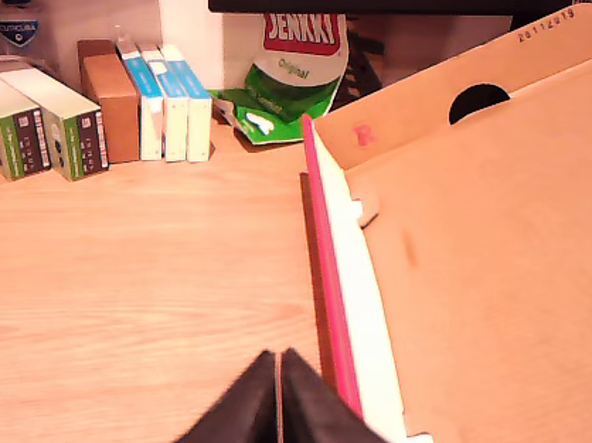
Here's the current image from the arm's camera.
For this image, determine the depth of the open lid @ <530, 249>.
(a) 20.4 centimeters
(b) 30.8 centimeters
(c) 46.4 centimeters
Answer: b
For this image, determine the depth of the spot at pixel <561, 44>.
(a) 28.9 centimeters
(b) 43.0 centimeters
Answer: b
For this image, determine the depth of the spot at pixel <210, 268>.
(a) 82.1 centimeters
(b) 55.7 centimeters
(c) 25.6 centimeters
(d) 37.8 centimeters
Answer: d
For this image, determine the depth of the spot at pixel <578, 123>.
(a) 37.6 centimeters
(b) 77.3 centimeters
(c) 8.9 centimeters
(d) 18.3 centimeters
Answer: a
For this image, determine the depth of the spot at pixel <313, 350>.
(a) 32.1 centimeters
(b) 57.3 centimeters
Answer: a
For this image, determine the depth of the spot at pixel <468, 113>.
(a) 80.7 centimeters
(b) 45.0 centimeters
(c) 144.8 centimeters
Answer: b
